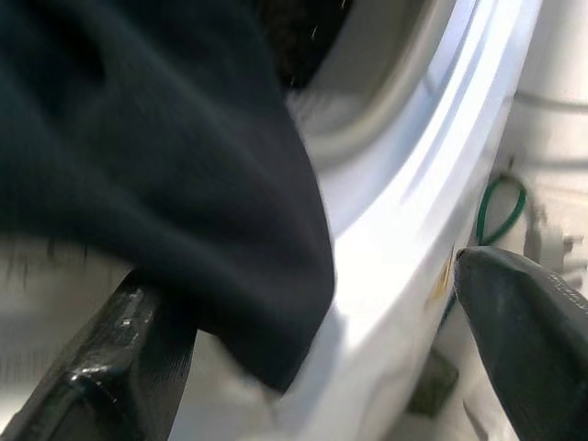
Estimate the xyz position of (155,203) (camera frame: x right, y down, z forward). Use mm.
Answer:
(-28, -3, 74)

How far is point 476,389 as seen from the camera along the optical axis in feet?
1.359

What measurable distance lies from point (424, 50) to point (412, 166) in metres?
0.070

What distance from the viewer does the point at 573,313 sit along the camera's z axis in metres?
0.064

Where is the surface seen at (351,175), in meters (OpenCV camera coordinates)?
(0.031, -0.025, 0.215)

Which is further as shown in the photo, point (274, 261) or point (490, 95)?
point (490, 95)

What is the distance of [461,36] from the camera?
0.768ft

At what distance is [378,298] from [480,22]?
190 millimetres

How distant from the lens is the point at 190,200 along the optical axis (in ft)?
0.253

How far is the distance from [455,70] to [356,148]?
3.31 inches

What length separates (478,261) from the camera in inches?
3.62

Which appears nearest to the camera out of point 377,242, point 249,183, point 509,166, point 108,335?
point 108,335

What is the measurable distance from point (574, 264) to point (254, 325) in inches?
15.68

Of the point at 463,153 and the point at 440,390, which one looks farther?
the point at 440,390

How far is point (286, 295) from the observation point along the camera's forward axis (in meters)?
0.089

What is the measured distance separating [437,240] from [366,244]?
0.166 feet

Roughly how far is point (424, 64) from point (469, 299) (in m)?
0.170

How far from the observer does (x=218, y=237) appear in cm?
8.1

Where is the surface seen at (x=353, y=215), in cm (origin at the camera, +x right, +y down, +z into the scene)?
(3.0, -0.2, 20.3)

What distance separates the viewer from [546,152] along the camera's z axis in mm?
386

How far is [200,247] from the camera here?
7.5 centimetres

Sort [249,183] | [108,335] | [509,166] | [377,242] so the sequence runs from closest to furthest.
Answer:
[108,335]
[249,183]
[377,242]
[509,166]

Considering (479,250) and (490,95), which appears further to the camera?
(490,95)
